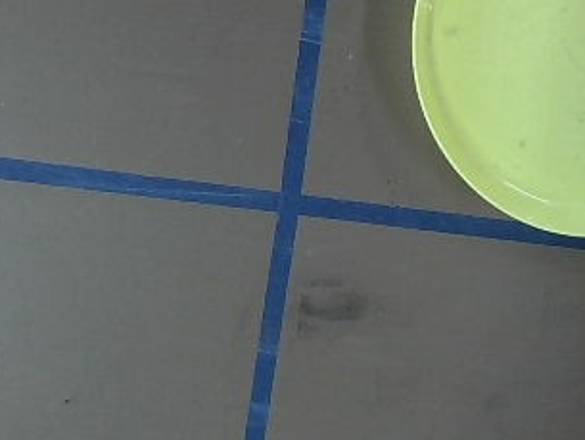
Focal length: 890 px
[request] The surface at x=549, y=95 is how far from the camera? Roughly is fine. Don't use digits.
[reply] Four hundred sixteen millimetres
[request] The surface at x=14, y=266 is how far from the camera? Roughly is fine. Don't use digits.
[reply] Four hundred twenty millimetres
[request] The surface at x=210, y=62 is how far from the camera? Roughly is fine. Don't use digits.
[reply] Four hundred six millimetres
